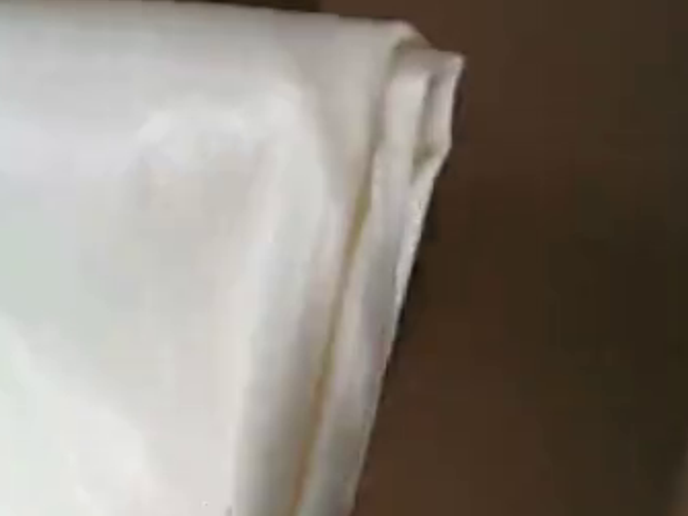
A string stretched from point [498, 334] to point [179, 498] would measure 90mm.
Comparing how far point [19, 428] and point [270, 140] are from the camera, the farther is point [19, 428].
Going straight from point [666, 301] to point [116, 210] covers 109mm.
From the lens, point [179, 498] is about 196mm away.
